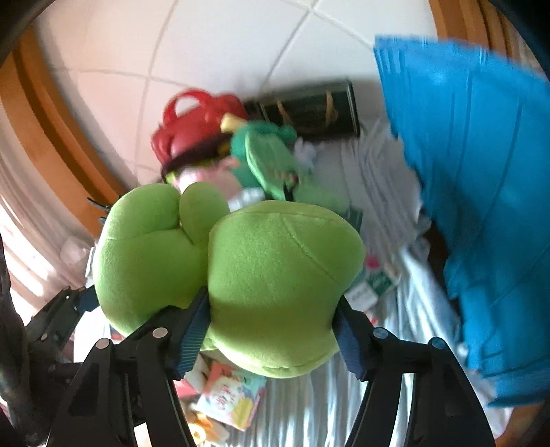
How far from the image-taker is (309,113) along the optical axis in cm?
51.3

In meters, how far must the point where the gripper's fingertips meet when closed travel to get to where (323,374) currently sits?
0.185

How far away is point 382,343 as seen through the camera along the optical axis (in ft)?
0.214

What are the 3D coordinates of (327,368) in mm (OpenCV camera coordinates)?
(72, 173, 228)

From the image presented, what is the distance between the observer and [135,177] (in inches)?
33.07

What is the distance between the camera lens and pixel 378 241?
30.7 cm

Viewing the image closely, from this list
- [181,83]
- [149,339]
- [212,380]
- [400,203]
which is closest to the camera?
[149,339]

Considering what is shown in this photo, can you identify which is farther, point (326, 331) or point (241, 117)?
point (241, 117)

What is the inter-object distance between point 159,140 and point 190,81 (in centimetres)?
25.9

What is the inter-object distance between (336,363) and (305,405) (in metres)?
0.070

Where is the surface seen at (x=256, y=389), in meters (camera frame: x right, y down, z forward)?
(-0.020, 0.210, 0.230)

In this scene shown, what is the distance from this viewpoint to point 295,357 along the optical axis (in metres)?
0.093

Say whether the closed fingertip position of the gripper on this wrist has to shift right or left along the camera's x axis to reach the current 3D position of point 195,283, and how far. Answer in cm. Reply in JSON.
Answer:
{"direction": "left", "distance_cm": 4.4}

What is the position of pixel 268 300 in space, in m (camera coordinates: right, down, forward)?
(-0.001, 0.030, 0.092)

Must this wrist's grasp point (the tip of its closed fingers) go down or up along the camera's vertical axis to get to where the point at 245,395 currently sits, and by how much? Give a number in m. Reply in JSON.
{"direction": "down", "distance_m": 0.179}

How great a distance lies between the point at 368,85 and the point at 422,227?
21.80 inches

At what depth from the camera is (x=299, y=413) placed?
0.197m

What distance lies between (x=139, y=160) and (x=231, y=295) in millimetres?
952

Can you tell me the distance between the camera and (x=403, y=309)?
0.760 ft

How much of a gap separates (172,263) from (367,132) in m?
0.637

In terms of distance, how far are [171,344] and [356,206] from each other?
375 mm

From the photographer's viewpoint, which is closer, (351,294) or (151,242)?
(151,242)

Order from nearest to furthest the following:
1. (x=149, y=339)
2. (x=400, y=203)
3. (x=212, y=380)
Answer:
1. (x=149, y=339)
2. (x=212, y=380)
3. (x=400, y=203)

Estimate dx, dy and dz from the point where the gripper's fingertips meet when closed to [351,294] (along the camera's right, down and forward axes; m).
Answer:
(0.108, 0.045, 0.135)

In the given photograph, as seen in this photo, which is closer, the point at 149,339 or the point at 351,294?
the point at 149,339

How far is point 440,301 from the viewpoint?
202mm

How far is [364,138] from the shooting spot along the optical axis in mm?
517
